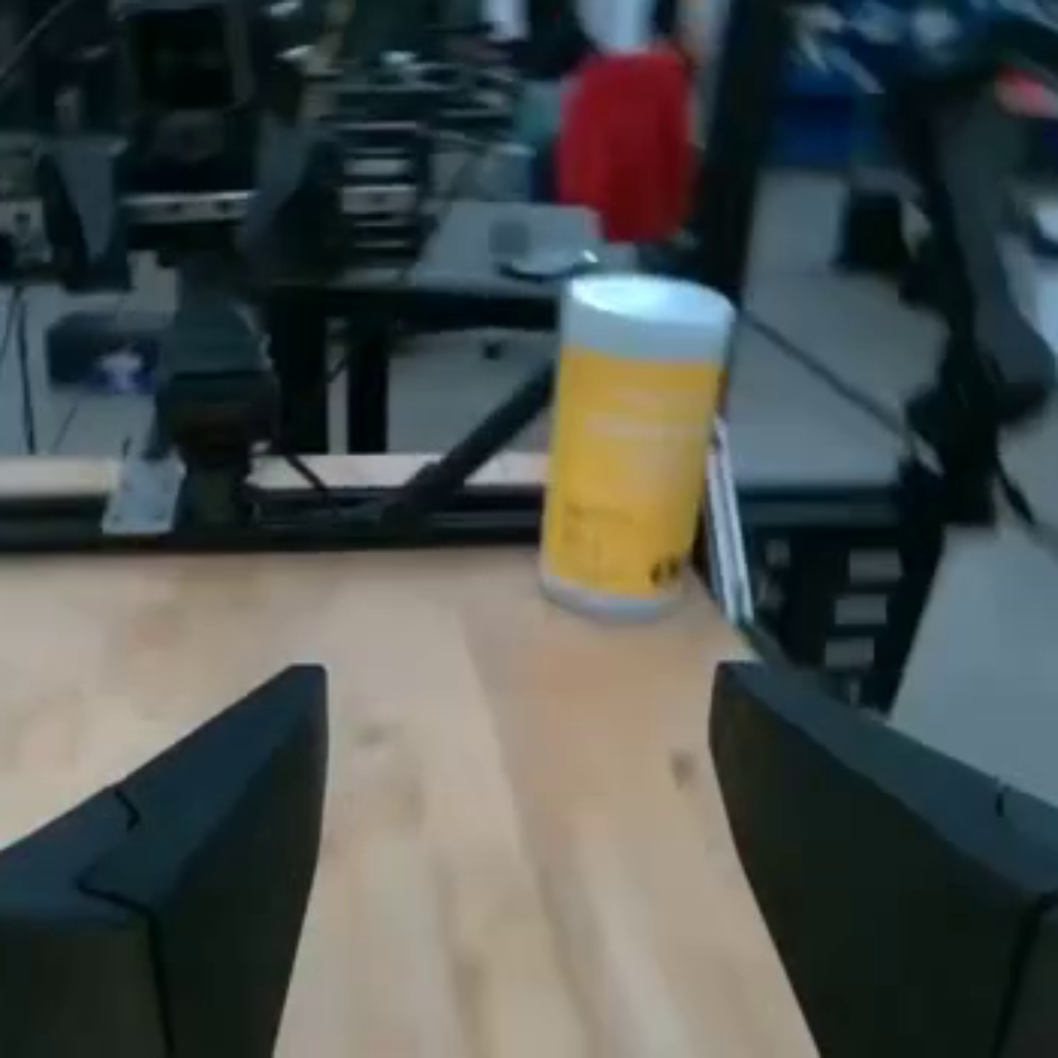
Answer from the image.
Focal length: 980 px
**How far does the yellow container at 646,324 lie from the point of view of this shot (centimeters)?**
Roughly 58.7 cm from the viewpoint.

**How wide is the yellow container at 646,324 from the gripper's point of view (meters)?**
The yellow container at 646,324: about 0.098 m.

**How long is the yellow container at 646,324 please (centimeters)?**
Around 22.7 cm long.

